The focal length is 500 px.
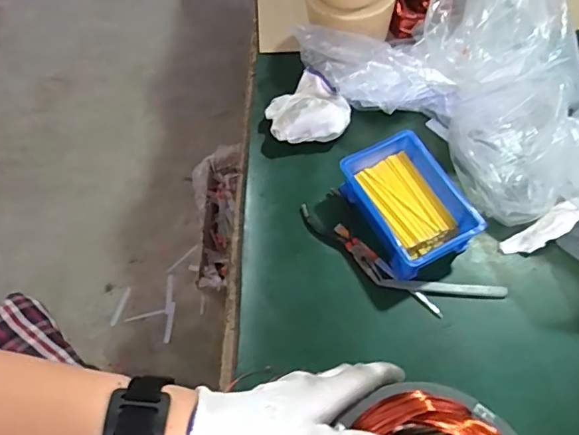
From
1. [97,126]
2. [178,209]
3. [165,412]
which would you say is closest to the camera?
[165,412]

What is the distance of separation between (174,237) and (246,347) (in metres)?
1.005

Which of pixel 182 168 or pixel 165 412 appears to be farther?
pixel 182 168

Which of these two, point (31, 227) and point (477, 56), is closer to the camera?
point (477, 56)

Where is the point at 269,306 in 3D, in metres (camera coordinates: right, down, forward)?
(-0.022, 0.099, 0.554)

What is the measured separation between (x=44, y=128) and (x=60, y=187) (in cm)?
34.2

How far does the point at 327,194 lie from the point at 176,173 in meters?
1.071

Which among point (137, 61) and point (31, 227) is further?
point (137, 61)

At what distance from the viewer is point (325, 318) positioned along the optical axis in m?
0.545

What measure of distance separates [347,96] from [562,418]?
0.434m

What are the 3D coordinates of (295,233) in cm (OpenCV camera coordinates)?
(0.7, 1.9, 59.4)

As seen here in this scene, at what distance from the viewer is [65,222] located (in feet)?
5.213

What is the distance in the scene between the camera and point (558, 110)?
0.598m

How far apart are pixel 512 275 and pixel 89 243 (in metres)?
1.303

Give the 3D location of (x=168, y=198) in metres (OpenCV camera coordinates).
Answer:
(-0.380, -0.059, 1.565)

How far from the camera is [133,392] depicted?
0.302 metres

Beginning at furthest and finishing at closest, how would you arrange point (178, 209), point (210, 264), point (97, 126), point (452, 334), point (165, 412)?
point (97, 126), point (178, 209), point (210, 264), point (452, 334), point (165, 412)

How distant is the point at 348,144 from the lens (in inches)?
25.64

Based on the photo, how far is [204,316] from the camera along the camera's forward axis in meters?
1.366

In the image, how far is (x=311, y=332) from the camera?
54.2 cm

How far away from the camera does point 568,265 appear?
1.858 ft

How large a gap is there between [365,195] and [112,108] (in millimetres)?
1484

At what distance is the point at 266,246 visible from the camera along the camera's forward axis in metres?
0.584
